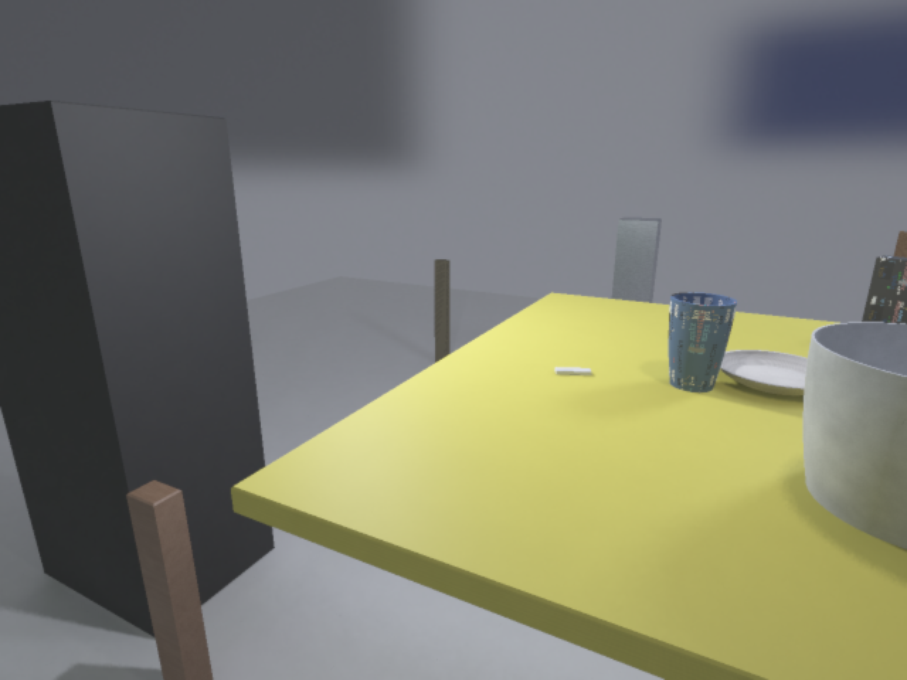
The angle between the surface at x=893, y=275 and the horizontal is 90°.
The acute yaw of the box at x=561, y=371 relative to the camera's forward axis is 85°.
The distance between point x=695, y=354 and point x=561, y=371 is 185 mm.
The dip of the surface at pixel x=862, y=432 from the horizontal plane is 84°.
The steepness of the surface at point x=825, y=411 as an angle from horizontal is 84°.
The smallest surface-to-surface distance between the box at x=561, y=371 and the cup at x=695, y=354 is 108 mm.
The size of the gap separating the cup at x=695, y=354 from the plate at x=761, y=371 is 14 mm.
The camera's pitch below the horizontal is 17°.
